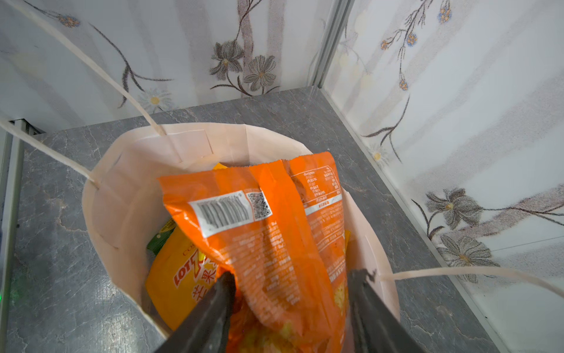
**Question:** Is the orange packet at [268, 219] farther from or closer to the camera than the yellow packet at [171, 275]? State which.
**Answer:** closer

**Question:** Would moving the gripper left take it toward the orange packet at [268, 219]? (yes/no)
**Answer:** yes

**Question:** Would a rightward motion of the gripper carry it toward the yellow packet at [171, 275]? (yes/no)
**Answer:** no

